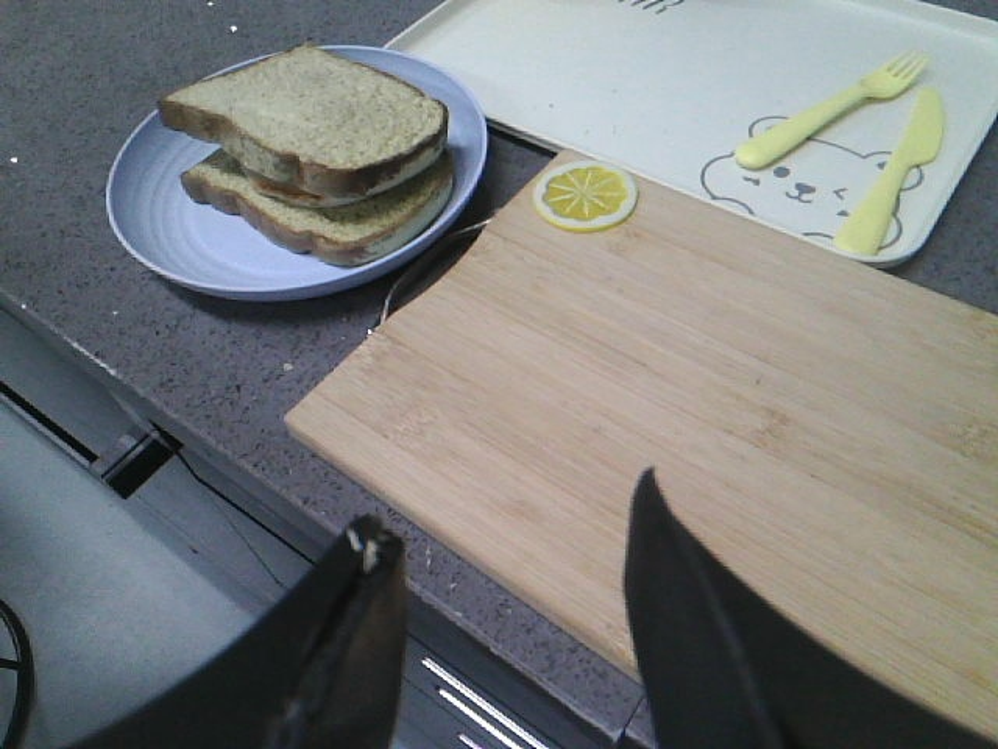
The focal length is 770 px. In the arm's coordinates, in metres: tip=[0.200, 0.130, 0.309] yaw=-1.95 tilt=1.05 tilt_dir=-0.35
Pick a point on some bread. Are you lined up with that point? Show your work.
Bread: at (328, 125)
Where the gripper would land if it went straight down: below the image
Error right in the image ≈ -0.099 m
Error up in the image ≈ 0.313 m
Image right, in the arm's axes = (cos(yaw), sin(yaw)) = (cos(-1.95), sin(-1.95)) = (-0.370, -0.929)
Image up, in the arm's axes = (-sin(yaw), cos(yaw)) = (0.929, -0.370)
Move = error right × image right + error up × image up = -0.099 × (-0.370, -0.929) + 0.313 × (0.929, -0.370) = (0.327, -0.024) m
Target = tip + move = (0.200, 0.130) + (0.327, -0.024) = (0.527, 0.106) m
Distance to move = √(0.327² + (-0.024)²) = 0.328 m
Lined up (within 0.02 m)? 0.328 ≥ 0.02, so no
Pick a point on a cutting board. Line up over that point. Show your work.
Cutting board: at (805, 397)
Where the gripper would land if it went straight down: below the image
Error right in the image ≈ 0.125 m
Error up in the image ≈ 0.157 m
Image right, in the arm's axes = (cos(yaw), sin(yaw)) = (cos(-1.95), sin(-1.95)) = (-0.370, -0.929)
Image up, in the arm's axes = (-sin(yaw), cos(yaw)) = (0.929, -0.370)
Move = error right × image right + error up × image up = 0.125 × (-0.370, -0.929) + 0.157 × (0.929, -0.370) = (0.100, -0.174) m
Target = tip + move = (0.200, 0.130) + (0.100, -0.174) = (0.300, -0.044) m
Distance to move = √(0.100² + (-0.174)²) = 0.201 m
Lined up to begin with (within 0.02 m)? 0.201 ≥ 0.02, so no
